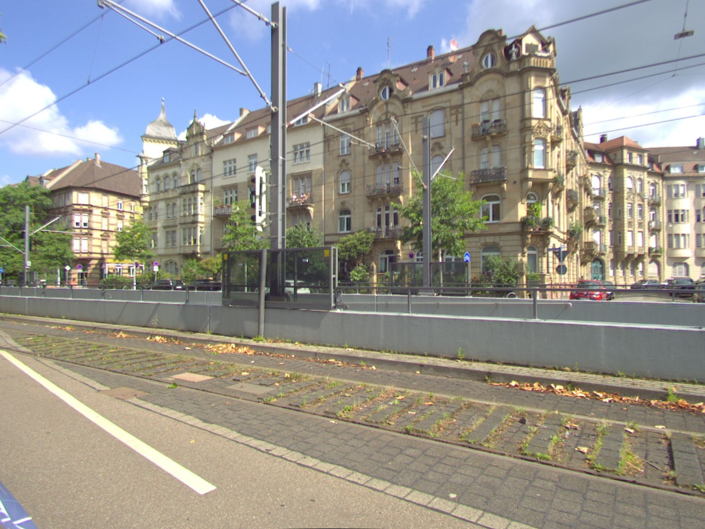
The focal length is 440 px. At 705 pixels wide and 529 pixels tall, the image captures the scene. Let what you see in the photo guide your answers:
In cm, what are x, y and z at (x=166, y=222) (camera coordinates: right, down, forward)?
(-2372, -521, 5499)

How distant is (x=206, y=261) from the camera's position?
50.6m

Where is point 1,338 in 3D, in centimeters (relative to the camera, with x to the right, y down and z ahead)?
(-922, 188, 1122)

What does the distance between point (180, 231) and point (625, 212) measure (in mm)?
58500

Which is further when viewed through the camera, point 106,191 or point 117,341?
point 106,191

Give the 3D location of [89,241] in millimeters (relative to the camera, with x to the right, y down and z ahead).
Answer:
(-41782, -3524, 68263)

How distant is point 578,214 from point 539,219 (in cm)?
2201

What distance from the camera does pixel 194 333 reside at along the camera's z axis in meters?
10.3

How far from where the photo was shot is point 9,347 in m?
9.39

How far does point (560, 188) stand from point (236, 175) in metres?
32.4

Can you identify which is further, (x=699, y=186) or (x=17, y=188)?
(x=17, y=188)

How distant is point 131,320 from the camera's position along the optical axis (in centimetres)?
1173

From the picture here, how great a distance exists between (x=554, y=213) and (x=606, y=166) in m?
33.2

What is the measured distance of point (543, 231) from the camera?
32.2m

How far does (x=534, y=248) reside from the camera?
33176mm

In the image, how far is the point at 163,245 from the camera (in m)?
55.3

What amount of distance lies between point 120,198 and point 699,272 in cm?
9150

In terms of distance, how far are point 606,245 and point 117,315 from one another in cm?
6405

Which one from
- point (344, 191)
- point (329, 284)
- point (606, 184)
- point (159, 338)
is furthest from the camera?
point (606, 184)

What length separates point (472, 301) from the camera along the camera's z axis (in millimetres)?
14801

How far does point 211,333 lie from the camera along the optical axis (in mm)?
9980

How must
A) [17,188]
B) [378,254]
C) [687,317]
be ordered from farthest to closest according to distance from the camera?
[17,188] > [378,254] > [687,317]

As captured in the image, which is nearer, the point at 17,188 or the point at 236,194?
the point at 236,194
